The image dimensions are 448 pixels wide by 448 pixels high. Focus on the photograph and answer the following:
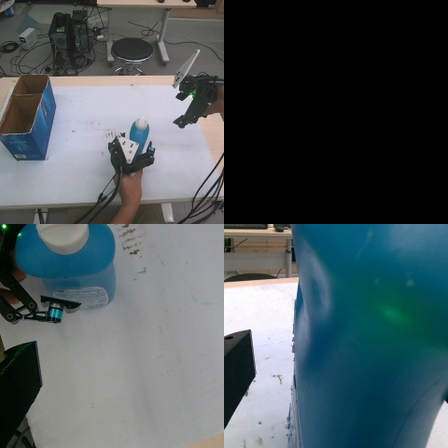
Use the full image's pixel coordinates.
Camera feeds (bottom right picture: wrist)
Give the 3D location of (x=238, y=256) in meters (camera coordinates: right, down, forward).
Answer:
(-0.752, -0.615, 1.501)

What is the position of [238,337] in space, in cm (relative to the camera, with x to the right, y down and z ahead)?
(-4.6, 0.1, 9.3)

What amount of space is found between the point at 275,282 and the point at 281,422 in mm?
369

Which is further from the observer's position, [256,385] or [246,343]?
[256,385]

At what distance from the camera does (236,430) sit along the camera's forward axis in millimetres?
149

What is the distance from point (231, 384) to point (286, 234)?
1.339 m

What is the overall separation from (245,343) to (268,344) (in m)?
0.153

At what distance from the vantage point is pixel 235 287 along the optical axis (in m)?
0.372

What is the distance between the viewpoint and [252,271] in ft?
5.411

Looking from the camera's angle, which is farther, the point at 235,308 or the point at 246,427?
the point at 235,308

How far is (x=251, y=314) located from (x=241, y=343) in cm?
22.8

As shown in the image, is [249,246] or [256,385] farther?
[249,246]

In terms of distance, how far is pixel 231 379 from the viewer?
7.9 cm

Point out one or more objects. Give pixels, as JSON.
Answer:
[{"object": "bottle", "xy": [393, 331]}]

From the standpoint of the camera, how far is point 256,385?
18.9 centimetres

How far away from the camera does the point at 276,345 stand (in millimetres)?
244

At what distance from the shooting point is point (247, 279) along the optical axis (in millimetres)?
1004

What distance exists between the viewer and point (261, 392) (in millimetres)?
183
